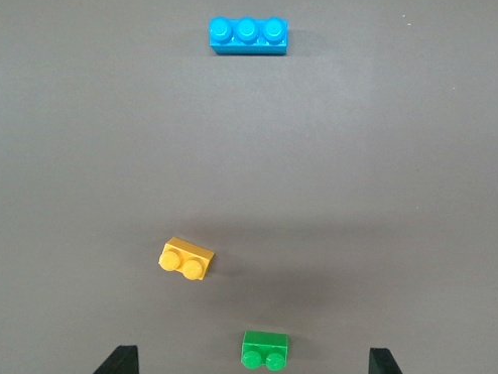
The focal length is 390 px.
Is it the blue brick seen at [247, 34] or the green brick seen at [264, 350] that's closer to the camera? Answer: The blue brick is closer.
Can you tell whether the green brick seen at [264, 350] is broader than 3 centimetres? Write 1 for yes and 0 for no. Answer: 1
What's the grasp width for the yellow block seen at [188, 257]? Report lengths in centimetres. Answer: 6.2 centimetres
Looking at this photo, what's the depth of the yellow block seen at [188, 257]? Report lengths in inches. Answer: 20.1 inches.
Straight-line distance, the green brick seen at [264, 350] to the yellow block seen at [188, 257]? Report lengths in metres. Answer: It's about 0.165 metres.
